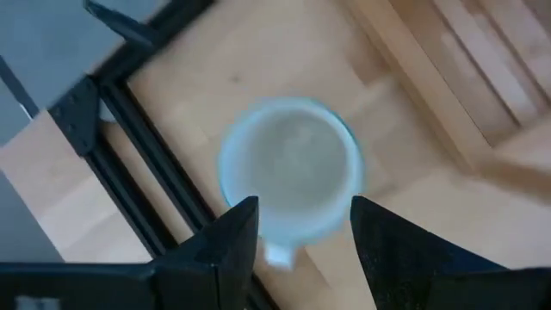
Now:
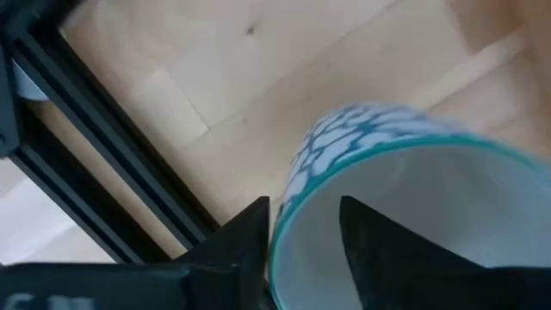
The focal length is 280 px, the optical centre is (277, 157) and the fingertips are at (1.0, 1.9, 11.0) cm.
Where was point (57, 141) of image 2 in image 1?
[114, 149]
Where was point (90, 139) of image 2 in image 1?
[136, 143]
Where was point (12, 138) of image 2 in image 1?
[90, 143]
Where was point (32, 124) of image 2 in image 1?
[101, 137]
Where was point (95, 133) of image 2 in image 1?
[139, 141]
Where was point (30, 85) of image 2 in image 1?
[107, 112]
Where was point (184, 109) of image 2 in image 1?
[194, 127]
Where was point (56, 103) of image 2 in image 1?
[120, 124]
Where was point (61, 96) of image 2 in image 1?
[123, 119]
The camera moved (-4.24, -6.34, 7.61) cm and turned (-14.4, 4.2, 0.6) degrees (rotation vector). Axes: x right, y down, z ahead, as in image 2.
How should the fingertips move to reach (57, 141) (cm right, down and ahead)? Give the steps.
Same point in image 1: (114, 149)
Lens distortion: small
Without the rotation = (114, 149) rotated by (14.4, -4.2, -0.6) degrees = (77, 76)
Disparity in y = 76 − 141 = -65 px
Pixels from centre = 76 − 157 = -81 px
Depth = (focal length × move down − pixels from centre × move ahead) / disparity = (280 × (-6.34) − (-81) × 7.61) / (-65) = (-1775.2 − (-616.41)) / (-65) = -1158.79 / (-65) = 17.8 cm
Right of the camera ≈ -14.2 cm
Down from the camera ≈ -1.1 cm
From the fingertips = (right, down, depth) − fingertips = (-14.2, -1.1, 17.8) − (1.0, 1.9, 11.0) = (-15.2, -3.0, 6.8) cm
Is that point where the fingertips would close? no
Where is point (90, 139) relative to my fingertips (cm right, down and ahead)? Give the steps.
Same point in image 1: (136, 143)
Lens distortion: small
Without the rotation = (136, 143) rotated by (14.4, -4.2, -0.6) degrees = (101, 70)
Disparity in y = 70 − 139 = -69 px
Pixels from centre = 70 − 157 = -87 px
Depth = (focal length × move down − pixels from centre × move ahead) / disparity = (280 × (-6.34) − (-87) × 7.61) / (-69) = (-1775.2 − (-662.07)) / (-69) = -1113.13 / (-69) = 16.1 cm
Right of the camera ≈ -10.9 cm
Down from the camera ≈ -1.1 cm
From the fingertips = (right, down, depth) − fingertips = (-10.9, -1.1, 16.1) − (1.0, 1.9, 11.0) = (-11.9, -3.0, 5.1) cm
Is that point where the fingertips would close? no
